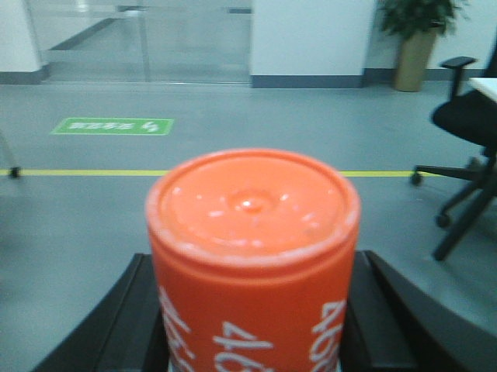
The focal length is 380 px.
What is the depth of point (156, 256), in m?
0.081
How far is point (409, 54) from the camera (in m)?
3.233
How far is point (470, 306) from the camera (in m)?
1.401
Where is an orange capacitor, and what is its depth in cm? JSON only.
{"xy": [254, 226], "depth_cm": 7.8}
